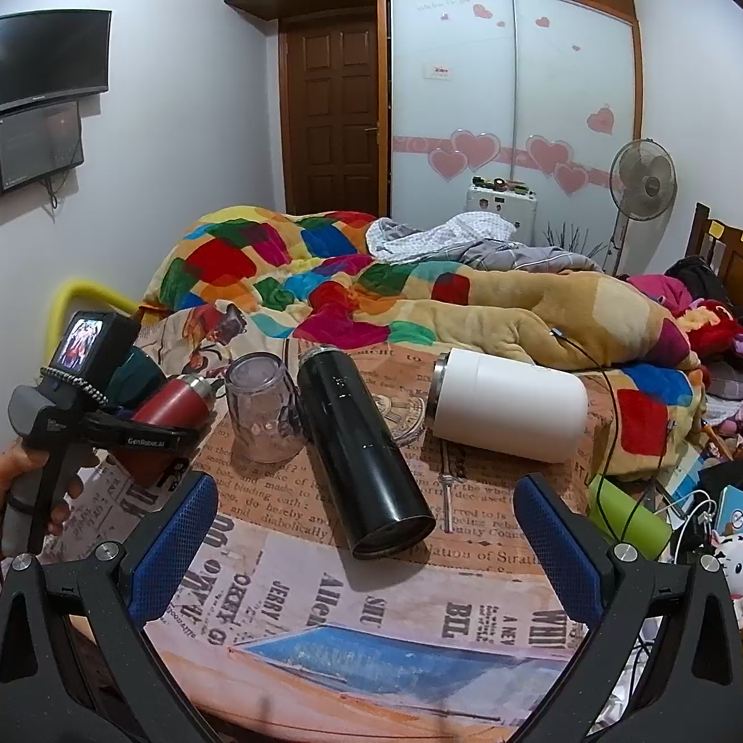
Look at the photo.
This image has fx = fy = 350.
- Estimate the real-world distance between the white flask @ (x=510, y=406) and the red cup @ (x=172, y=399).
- 12.2 inches
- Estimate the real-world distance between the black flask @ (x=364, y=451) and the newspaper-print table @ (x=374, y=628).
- 5.2 inches
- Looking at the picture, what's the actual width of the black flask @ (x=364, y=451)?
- 2.3 inches
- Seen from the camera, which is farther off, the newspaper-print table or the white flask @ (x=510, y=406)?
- The white flask
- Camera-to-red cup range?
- 12.4 inches
